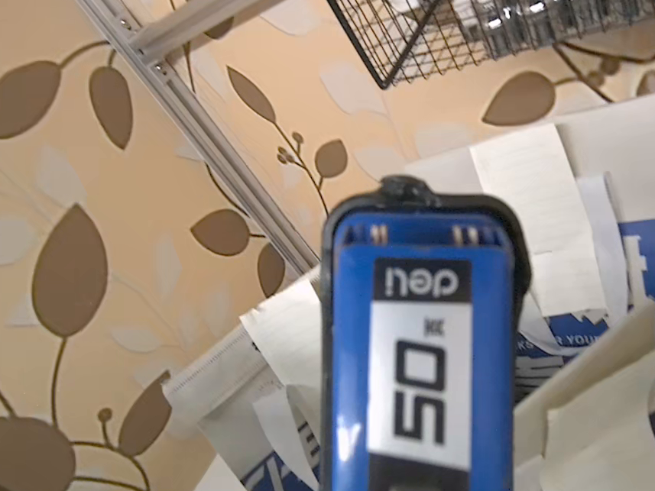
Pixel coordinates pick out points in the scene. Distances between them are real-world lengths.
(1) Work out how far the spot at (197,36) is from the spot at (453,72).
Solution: ~33.0 centimetres.
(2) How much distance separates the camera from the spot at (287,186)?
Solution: ~83.0 centimetres.
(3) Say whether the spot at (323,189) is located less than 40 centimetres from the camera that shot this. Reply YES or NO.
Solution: NO.
